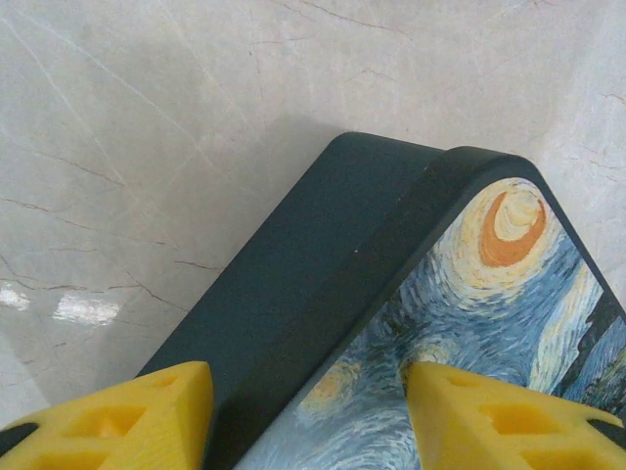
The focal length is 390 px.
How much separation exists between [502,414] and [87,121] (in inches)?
5.10

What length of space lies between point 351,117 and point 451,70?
0.05 meters

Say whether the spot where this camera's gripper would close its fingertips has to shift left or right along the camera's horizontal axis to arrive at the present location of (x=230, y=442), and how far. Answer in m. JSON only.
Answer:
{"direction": "left", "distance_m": 0.018}

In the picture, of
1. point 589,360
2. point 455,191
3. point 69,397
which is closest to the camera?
point 455,191

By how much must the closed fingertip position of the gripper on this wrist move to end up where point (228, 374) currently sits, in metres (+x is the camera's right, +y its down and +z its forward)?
(-0.022, 0.002, 0.010)

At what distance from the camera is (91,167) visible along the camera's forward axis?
4.66 inches

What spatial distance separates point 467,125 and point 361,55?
5.8cm

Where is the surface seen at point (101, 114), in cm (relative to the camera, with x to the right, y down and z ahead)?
(-6.2, -3.7, 11.4)

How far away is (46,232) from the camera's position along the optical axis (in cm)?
12.0

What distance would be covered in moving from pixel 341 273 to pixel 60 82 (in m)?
0.10

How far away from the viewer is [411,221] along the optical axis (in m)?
0.08

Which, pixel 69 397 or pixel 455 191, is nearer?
pixel 455 191

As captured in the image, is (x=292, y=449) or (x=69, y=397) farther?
(x=69, y=397)

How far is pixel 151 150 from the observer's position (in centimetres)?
12.3

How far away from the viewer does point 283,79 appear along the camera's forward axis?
0.13 meters

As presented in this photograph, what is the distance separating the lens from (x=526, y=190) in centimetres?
8.4

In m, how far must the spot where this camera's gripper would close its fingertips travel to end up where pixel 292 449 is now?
0.01

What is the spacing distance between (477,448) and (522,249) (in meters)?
0.05

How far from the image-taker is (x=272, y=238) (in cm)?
13.2

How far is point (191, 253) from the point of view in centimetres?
13.9

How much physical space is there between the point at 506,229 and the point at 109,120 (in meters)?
0.11

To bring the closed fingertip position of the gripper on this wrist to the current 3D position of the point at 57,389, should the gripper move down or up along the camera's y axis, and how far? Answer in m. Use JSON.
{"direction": "down", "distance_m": 0.020}

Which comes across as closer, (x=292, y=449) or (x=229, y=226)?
(x=292, y=449)

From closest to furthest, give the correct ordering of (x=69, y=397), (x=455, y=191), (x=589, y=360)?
(x=455, y=191), (x=589, y=360), (x=69, y=397)

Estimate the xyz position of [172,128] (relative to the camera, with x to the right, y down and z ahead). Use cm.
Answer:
(-4.3, -3.4, 12.3)

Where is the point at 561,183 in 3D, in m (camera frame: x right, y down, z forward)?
(0.130, -0.027, 0.195)

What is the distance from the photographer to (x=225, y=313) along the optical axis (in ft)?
0.41
